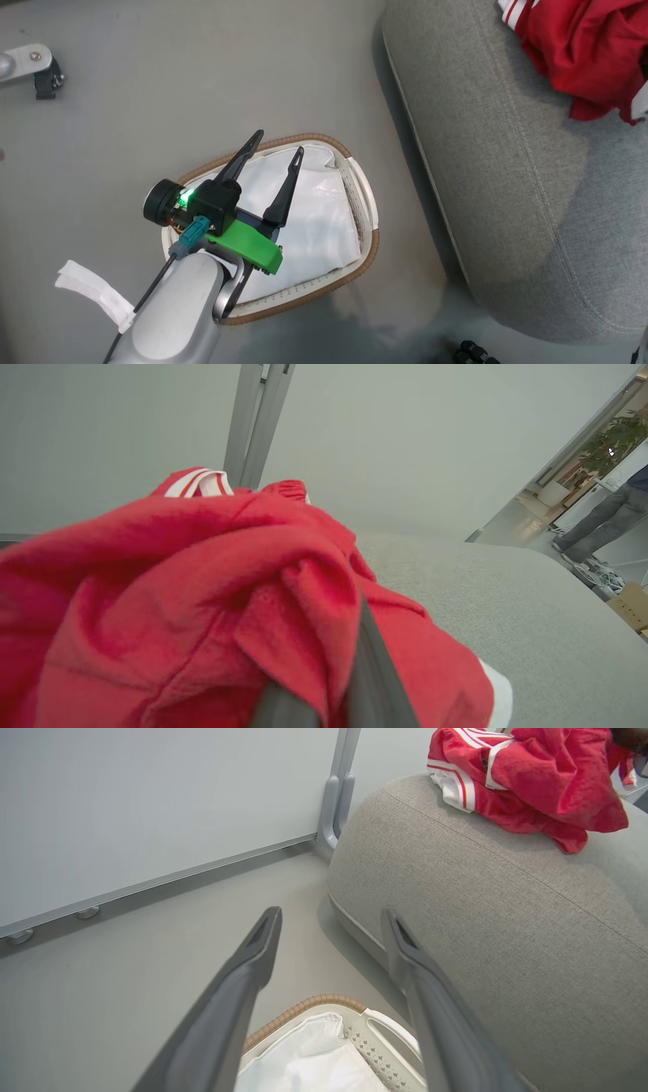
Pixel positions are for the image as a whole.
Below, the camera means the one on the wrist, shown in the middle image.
Judging by depth only, is the point at (459, 435) nearer to the viewer than the seat at (507, 616)? Return a boolean. Answer: False
From this vantage point, how far off is the point at (269, 459)? Tell me briefly. Answer: About 49.8cm from the camera.
between the point at (432, 548) and the point at (423, 385) which is further from camera
Answer in a sentence. Answer: The farther one is the point at (423, 385).
If I'm looking through this camera, how far away is the point at (120, 493)? Tell me briefly. Answer: 44.2cm.
What's the 3D distance the point at (269, 459) to the seat at (507, 616)? Tell me briefly. Answer: About 47.7cm, straight-line.
